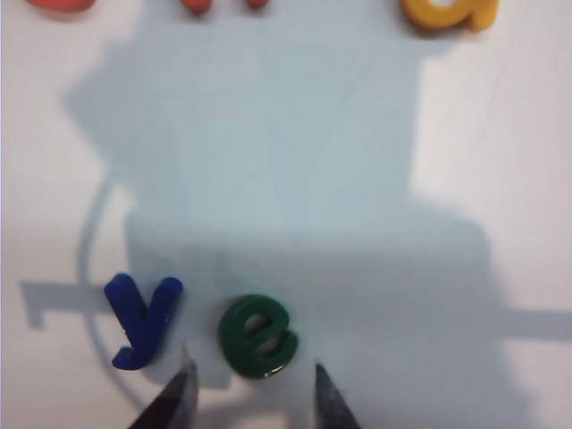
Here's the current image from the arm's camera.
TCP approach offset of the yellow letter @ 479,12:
4.3 cm.
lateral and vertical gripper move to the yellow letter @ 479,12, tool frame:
Right 5.2 cm, up 7.2 cm.
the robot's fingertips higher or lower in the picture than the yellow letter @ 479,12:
Lower.
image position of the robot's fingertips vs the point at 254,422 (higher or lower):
Higher.
